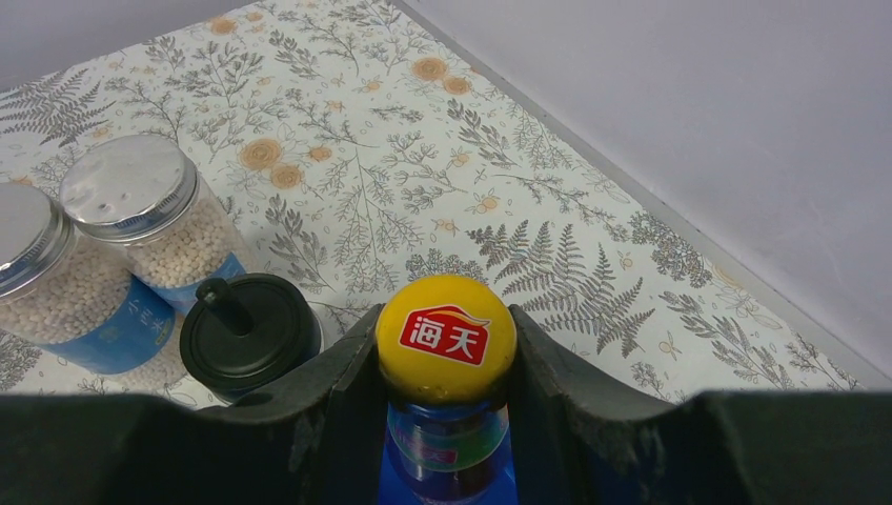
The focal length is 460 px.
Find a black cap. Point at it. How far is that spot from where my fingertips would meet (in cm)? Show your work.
Where the fingertips would meet: pixel (447, 313), depth: about 14.9 cm
Black cap: pixel (251, 334), depth: about 21.4 cm
Forward = object depth - fingertip depth = 21.4 - 14.9 = 6.5 cm
Right of the fingertips: about -9.3 cm
Down from the fingertips: about 1.8 cm
Total distance = sqrt(forward^2 + right^2 + down^2) = sqrt(6.5^2 + (-9.3)^2 + 1.8^2) = 11.5 cm
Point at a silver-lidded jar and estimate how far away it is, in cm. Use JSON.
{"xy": [138, 199], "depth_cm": 20.7}
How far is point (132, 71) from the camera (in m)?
0.487
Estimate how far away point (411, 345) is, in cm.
10.2
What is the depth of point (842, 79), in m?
0.261
